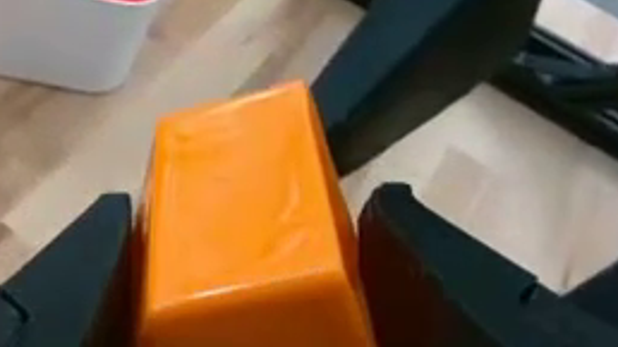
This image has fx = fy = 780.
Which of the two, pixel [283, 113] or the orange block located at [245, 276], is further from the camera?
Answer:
pixel [283, 113]
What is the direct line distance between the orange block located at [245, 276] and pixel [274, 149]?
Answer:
approx. 2.1 centimetres
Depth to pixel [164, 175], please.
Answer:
approx. 8.8 centimetres
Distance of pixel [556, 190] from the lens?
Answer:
approx. 55.5 centimetres
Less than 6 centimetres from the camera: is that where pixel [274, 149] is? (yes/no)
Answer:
no
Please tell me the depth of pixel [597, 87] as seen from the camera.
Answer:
approx. 58.5 centimetres
